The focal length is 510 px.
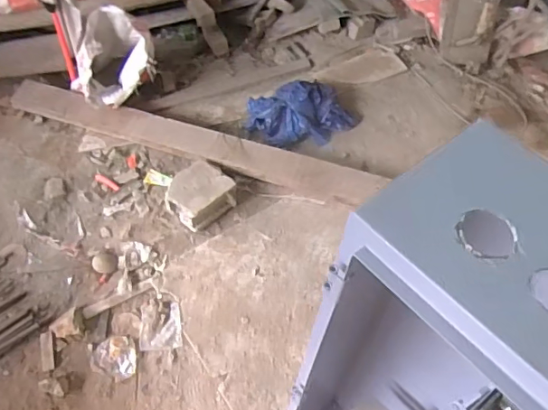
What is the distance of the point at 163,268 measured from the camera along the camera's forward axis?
160.6 cm

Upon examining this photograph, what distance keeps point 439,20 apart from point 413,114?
50.1 centimetres

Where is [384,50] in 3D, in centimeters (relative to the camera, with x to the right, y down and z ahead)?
(45.9, -64.7, 219.5)

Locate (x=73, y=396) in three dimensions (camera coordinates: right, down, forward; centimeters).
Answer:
(-55.2, 52.9, 135.2)

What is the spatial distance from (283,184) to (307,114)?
303mm

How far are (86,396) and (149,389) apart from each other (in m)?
0.174

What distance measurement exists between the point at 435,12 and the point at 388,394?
1.713 m

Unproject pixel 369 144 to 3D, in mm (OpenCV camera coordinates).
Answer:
(349, -224, 1923)

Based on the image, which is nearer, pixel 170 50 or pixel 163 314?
pixel 163 314

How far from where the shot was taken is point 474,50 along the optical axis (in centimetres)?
218.7

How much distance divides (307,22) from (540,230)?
6.430 feet

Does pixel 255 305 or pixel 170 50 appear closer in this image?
pixel 255 305

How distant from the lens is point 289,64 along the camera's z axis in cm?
219.1

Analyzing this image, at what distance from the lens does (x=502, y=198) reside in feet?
1.604

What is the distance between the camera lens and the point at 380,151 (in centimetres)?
188.5

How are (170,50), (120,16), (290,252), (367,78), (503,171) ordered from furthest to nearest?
(170,50) > (367,78) > (120,16) > (290,252) > (503,171)

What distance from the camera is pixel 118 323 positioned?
149.2 cm

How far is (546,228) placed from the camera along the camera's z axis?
0.477 metres

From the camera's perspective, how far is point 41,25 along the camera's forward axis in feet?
7.613

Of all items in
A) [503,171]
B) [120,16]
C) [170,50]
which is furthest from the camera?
[170,50]

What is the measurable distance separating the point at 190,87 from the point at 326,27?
2.100 ft

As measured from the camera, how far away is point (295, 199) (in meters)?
1.774

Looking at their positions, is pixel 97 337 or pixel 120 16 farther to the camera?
pixel 120 16
